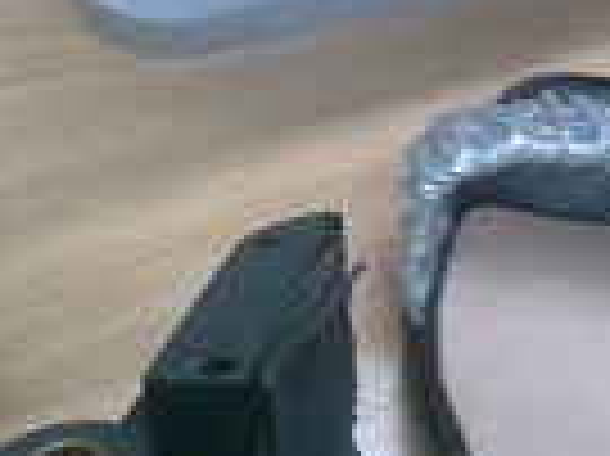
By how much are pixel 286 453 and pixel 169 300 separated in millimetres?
145

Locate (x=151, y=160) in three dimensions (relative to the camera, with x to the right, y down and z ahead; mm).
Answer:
(-35, -16, 252)

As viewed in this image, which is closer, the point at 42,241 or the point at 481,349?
the point at 481,349

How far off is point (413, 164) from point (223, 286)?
12.0 cm

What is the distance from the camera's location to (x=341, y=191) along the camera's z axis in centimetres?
25.1

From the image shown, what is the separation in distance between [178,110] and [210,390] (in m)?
0.190

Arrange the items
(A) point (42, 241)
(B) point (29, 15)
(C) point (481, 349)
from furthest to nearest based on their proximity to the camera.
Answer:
(B) point (29, 15) → (A) point (42, 241) → (C) point (481, 349)

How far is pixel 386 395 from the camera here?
0.215 meters

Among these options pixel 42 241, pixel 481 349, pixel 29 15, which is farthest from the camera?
pixel 29 15

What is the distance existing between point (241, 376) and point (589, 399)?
0.132 m

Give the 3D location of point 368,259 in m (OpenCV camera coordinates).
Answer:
(0.016, 0.008, 0.238)

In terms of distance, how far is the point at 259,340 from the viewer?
0.085 metres

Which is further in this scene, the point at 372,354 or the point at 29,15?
the point at 29,15

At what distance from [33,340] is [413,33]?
0.141 metres

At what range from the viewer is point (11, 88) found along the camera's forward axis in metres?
0.263

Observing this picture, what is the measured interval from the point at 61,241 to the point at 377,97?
0.304 ft

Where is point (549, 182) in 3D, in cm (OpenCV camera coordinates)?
(5.7, -1.1, 22.4)

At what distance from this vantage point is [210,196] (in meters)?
0.247

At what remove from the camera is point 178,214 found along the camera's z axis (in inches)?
9.55

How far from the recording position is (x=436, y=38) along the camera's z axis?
0.294 meters

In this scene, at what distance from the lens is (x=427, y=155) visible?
8.21 inches

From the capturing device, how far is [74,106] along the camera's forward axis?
0.857ft
